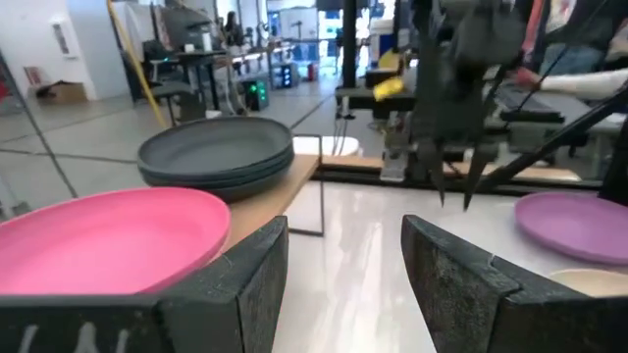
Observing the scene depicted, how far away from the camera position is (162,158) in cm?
40.0

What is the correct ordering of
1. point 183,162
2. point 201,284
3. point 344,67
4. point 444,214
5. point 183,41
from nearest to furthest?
point 201,284 → point 183,162 → point 444,214 → point 344,67 → point 183,41

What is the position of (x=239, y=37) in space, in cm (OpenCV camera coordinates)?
(-105.9, -196.0, 436.0)

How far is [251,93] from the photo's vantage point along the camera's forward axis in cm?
422.5

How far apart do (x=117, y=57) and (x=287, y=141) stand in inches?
217.71

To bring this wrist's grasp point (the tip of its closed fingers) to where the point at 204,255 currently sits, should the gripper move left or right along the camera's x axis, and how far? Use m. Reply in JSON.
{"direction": "left", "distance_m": 0.087}

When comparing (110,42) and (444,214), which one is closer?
(444,214)

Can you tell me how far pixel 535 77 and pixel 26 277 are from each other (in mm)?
1663

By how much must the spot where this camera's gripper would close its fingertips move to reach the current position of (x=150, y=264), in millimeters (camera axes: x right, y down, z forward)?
(-151, 53, 159)

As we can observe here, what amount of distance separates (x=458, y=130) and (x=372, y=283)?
0.230m

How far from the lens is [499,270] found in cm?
6.7

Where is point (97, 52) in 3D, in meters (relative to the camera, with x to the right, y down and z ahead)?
(-3.178, -1.850, 4.559)

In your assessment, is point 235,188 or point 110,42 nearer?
point 235,188

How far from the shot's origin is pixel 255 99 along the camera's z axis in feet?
13.989

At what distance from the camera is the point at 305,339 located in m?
0.363

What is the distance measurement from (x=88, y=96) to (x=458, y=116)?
5904mm

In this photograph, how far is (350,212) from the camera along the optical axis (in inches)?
23.98

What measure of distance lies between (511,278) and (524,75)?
1.639 m

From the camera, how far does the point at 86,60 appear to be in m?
4.522

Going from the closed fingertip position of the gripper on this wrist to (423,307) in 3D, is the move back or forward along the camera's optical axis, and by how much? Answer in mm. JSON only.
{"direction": "back", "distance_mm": 20}

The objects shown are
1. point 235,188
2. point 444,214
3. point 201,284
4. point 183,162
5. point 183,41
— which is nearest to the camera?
point 201,284

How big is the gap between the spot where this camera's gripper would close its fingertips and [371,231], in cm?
45.3

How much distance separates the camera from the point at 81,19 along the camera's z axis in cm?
434.7

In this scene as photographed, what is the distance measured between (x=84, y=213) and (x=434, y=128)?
38.6 centimetres

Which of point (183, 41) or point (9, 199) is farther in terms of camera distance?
point (183, 41)

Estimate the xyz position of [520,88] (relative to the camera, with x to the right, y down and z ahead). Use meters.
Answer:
(0.740, -0.331, 1.143)

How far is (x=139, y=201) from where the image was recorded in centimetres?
32.5
